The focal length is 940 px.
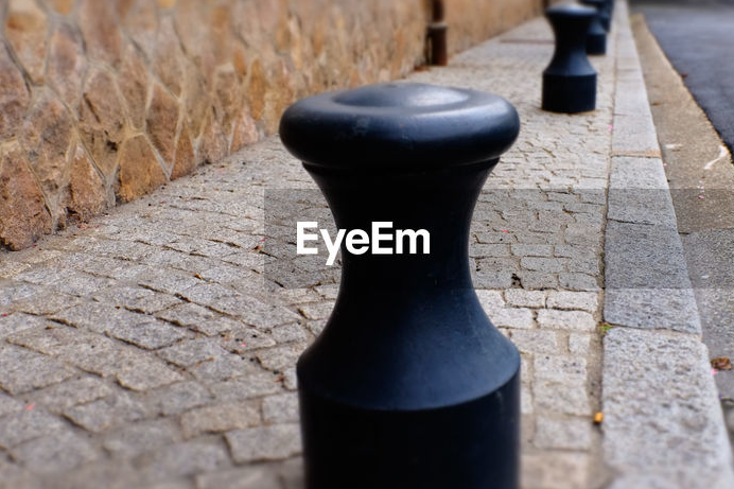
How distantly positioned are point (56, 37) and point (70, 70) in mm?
148

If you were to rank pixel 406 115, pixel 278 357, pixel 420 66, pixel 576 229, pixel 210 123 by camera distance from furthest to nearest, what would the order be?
pixel 420 66
pixel 210 123
pixel 576 229
pixel 278 357
pixel 406 115

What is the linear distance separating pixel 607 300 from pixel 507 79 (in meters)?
5.93

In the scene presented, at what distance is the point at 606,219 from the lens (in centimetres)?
392

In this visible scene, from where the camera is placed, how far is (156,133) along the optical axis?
467 centimetres

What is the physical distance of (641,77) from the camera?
325 inches

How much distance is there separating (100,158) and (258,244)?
99cm

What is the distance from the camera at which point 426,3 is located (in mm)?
9504

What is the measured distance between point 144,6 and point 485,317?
3.17m

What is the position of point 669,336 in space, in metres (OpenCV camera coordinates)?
(0.87, 0.27, 2.65)

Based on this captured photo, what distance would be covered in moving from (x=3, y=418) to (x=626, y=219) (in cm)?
251

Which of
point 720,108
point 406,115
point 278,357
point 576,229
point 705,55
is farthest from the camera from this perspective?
point 705,55

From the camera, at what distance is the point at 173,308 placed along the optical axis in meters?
3.08

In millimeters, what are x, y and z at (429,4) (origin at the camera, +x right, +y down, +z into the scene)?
(638, -2440, 9564)

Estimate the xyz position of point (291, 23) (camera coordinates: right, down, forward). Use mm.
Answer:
(-469, -1391, 6017)

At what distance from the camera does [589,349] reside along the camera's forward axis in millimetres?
2629

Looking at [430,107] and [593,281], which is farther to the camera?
[593,281]

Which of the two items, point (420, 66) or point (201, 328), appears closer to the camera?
point (201, 328)

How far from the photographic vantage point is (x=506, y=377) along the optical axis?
1838 millimetres

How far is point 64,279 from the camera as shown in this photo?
342 centimetres

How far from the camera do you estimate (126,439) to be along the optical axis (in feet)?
7.38

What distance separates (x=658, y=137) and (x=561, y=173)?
5.49 ft
